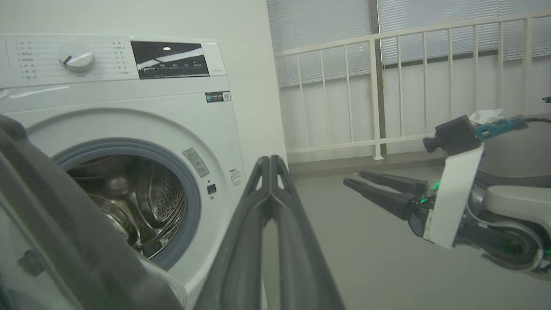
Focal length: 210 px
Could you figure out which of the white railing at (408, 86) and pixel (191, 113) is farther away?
the white railing at (408, 86)
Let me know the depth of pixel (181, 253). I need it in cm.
52.5 centimetres
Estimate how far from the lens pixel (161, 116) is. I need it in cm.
46.1 centimetres
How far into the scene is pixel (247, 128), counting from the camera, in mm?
1282 millimetres
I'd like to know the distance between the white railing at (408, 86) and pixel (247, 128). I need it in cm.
171.2 centimetres
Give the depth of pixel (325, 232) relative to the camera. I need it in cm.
109.4 centimetres
